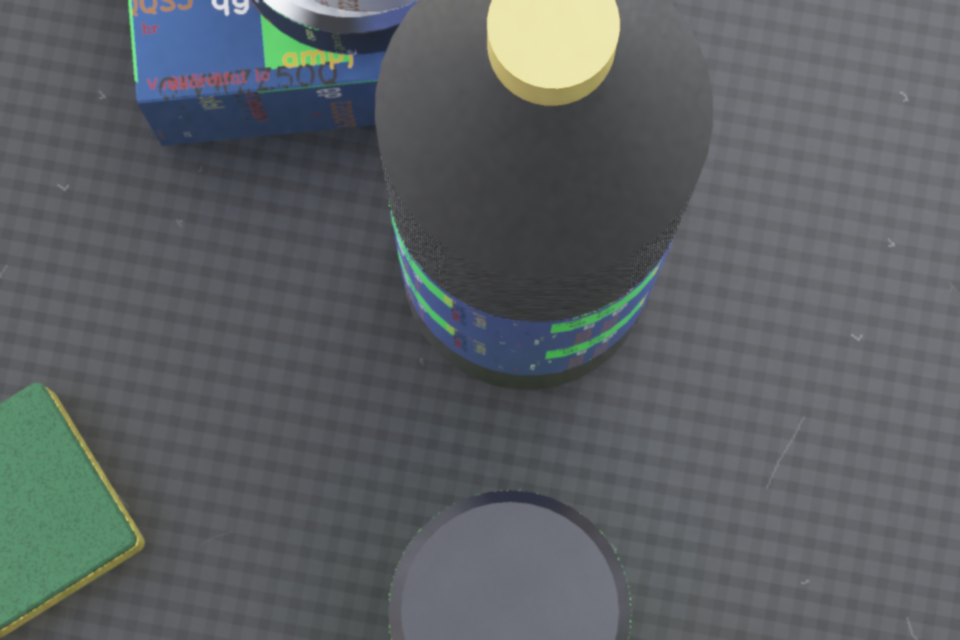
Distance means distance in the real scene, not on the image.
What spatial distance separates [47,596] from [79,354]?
0.295 ft

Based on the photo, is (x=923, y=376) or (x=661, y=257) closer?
(x=661, y=257)

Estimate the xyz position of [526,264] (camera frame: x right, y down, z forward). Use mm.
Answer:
(12, -14, 601)

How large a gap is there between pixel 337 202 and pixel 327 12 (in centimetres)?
10.7

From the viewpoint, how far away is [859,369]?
32.89 inches

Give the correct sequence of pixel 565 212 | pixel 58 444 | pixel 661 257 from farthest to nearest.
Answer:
1. pixel 58 444
2. pixel 661 257
3. pixel 565 212

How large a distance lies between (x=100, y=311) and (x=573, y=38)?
1.143ft

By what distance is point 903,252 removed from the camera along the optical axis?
33.15 inches

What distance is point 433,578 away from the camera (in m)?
0.715

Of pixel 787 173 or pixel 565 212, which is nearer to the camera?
pixel 565 212

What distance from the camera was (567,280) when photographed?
0.615 meters

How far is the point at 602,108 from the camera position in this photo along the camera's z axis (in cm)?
56.1

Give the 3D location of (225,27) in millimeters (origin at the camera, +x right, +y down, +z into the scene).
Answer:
(-85, -98, 789)

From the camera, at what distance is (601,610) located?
2.339 feet

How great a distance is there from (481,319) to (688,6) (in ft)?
0.690

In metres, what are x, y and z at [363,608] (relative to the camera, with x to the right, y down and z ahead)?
(-0.041, 0.101, 0.822)

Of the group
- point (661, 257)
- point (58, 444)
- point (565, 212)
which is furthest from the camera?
point (58, 444)

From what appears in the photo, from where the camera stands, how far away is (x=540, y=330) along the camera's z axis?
0.697 m

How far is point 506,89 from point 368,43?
22.9 centimetres

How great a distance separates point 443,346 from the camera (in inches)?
31.75

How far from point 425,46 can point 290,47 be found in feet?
0.671

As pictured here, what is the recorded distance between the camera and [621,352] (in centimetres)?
83.6
